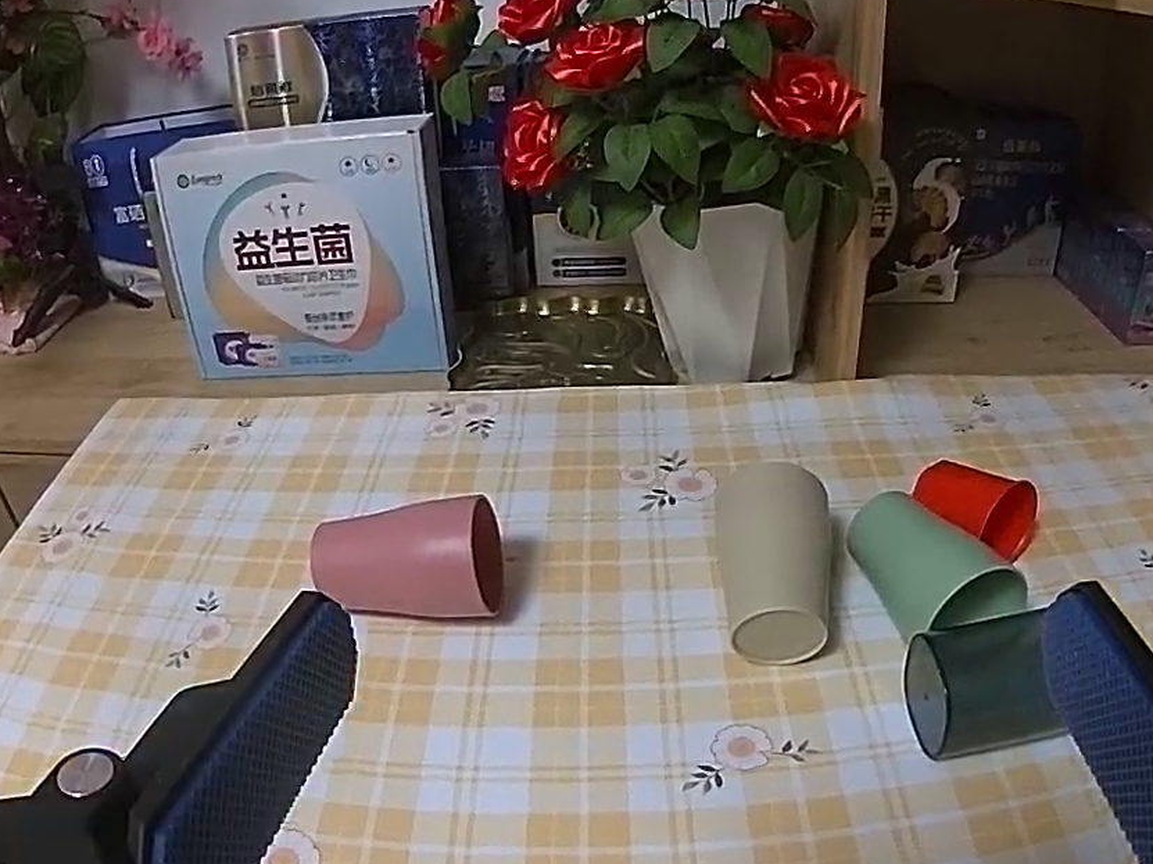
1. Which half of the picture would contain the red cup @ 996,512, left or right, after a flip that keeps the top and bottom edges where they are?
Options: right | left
left
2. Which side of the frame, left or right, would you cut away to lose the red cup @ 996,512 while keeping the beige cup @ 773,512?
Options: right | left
right
